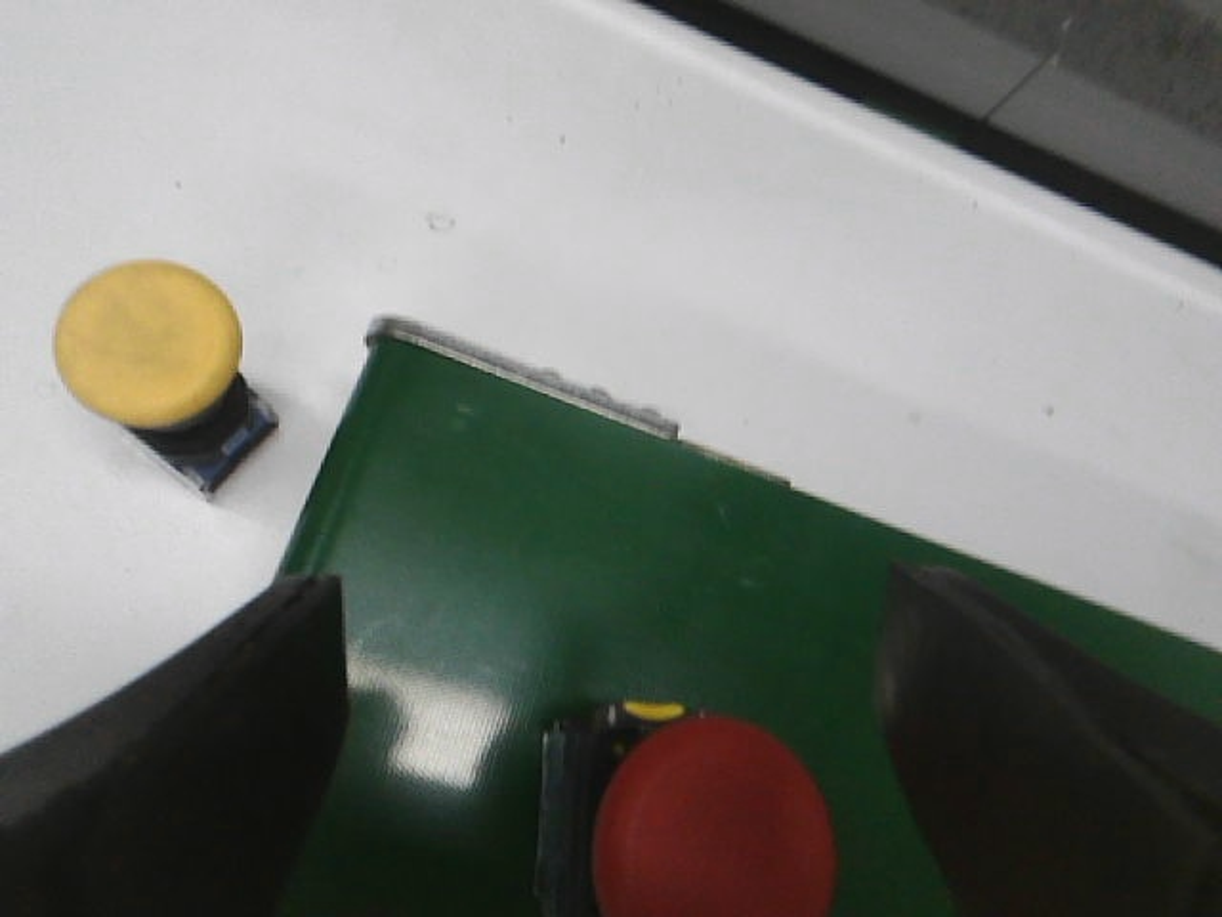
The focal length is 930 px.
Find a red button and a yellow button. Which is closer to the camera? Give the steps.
Red button: at (715, 826), depth ≈ 12.5 cm
Yellow button: at (149, 333), depth ≈ 20.8 cm
Compare the depths: 12.5 < 20.8
Closer to the camera: red button
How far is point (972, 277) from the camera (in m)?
0.362
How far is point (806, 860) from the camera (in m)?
0.127
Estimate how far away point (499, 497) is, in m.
0.222
